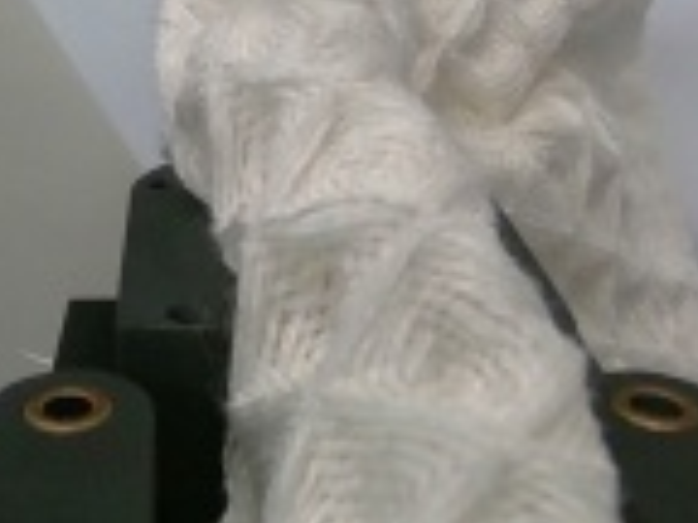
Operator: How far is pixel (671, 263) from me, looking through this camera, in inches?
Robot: Approximately 5.5 in.
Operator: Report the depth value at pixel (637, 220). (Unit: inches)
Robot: Pixel (637, 220) sits about 5.5 in away.
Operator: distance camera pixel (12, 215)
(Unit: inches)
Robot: Approximately 5.4 in.
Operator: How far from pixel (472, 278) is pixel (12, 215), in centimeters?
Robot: Looks like 8.2 cm.
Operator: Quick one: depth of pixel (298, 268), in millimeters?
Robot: It's roughly 80 mm from the lens.
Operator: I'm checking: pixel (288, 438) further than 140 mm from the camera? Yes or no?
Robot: No
